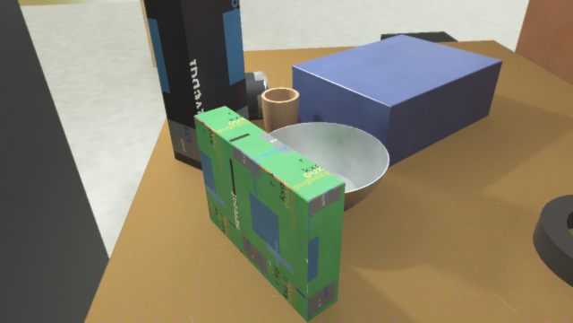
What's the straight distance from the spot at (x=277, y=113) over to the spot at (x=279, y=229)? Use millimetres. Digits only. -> 239
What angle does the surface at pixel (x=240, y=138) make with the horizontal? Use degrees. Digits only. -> 0
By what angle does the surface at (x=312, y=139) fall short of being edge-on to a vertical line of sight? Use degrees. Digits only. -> 27
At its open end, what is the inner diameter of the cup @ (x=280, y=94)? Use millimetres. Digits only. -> 40
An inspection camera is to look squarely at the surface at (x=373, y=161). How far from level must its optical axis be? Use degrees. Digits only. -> 28
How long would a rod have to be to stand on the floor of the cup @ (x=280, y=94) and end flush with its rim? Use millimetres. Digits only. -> 50
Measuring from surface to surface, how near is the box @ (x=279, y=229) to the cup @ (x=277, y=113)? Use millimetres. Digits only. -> 131
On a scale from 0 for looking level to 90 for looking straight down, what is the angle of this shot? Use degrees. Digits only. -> 32
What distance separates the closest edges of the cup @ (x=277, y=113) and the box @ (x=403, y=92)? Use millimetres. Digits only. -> 16
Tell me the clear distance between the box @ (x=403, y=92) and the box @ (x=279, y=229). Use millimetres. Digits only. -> 165
